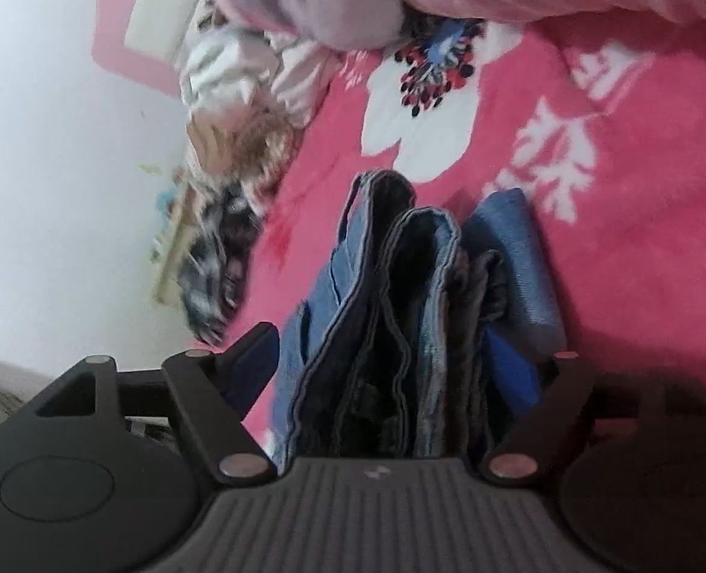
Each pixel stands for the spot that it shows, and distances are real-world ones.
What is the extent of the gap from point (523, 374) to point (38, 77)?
187.3cm

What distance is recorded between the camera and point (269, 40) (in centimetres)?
50.2

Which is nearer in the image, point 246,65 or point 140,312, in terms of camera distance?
point 246,65

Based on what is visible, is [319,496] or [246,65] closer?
[319,496]

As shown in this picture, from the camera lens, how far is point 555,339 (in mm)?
156

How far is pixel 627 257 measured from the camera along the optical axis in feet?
0.472

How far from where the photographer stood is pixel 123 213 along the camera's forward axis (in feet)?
6.018

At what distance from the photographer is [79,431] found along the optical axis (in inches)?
2.45

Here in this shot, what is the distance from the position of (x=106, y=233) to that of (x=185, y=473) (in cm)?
203.8

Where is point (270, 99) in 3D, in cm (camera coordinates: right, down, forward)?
(-10.7, -23.3, 53.5)

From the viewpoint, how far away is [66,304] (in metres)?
1.584

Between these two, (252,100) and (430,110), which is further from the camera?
(252,100)

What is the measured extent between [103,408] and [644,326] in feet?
0.516

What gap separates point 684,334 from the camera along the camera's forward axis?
0.392ft

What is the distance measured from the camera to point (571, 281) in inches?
6.53

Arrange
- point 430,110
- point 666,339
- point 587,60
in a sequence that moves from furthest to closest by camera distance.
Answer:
point 430,110 → point 587,60 → point 666,339

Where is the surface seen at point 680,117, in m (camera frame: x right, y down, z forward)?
(0.120, -0.058, 0.126)

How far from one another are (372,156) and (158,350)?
5.629 feet

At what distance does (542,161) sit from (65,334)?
184.9cm

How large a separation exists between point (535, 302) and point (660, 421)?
0.354ft

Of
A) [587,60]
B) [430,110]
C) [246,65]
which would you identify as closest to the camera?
[587,60]

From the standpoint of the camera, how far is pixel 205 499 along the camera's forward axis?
5.7cm

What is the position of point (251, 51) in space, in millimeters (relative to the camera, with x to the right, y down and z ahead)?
(-129, -285, 499)
